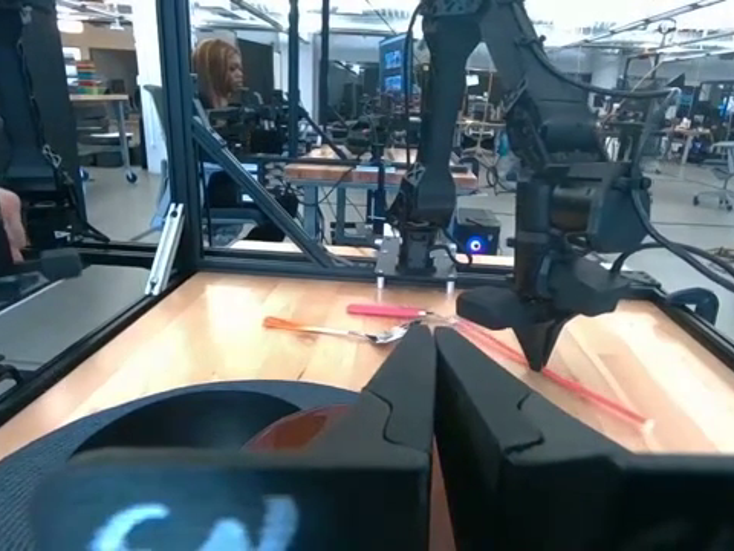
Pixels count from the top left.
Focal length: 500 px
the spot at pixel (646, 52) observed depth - 4.2 m
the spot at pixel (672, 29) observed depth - 4.1 m
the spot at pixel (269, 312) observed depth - 0.7 m
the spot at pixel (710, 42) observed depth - 4.1 m
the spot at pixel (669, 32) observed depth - 4.1 m
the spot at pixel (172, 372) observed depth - 0.5 m
